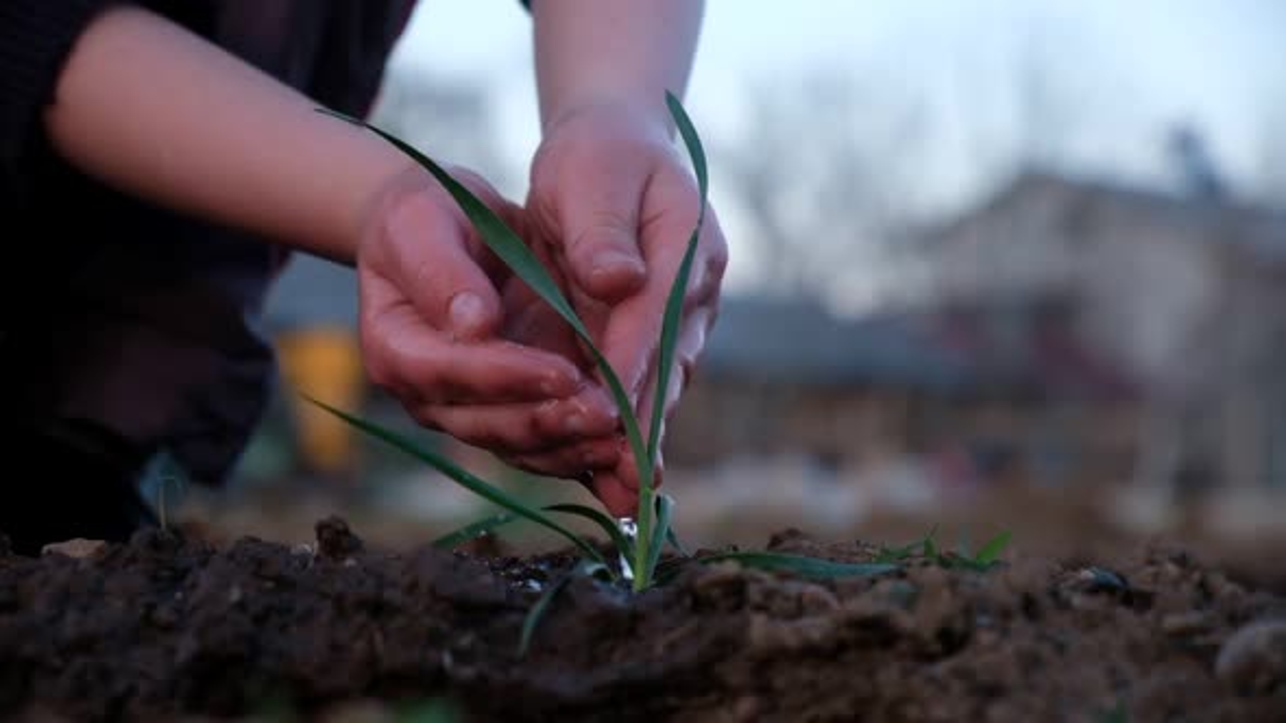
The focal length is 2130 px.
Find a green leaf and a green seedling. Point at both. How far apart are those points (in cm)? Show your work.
Green leaf: at (665, 349), depth ≈ 81.3 cm
Green seedling: at (641, 447), depth ≈ 79.4 cm
Difference across the image ≈ 3.8 cm
Depth difference = 81.3 − 79.4 = 1.9 cm
Total distance = √(difference across the image² + depth difference²) = √(3.8² + 1.9²) = 4.2 cm
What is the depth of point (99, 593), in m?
0.707
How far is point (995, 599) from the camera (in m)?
0.700
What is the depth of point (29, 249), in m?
1.213
